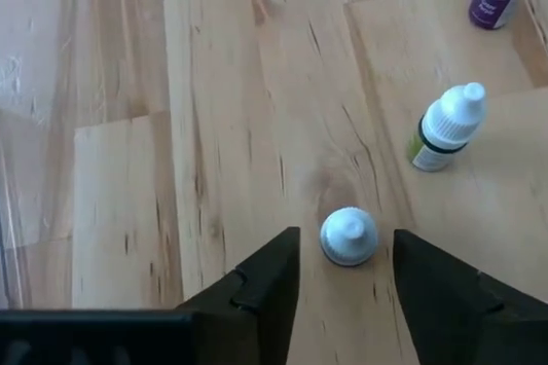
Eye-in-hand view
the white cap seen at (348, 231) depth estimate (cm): 8.8
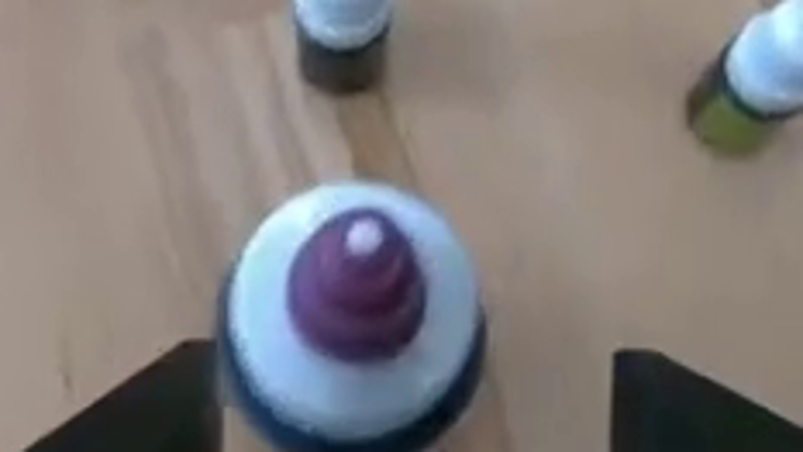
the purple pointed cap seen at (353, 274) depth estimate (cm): 10.9
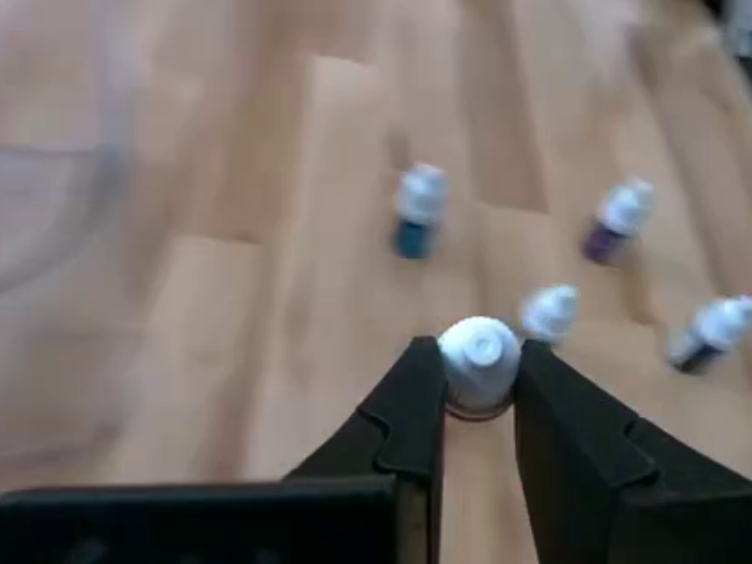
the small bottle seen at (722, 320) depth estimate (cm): 24.3
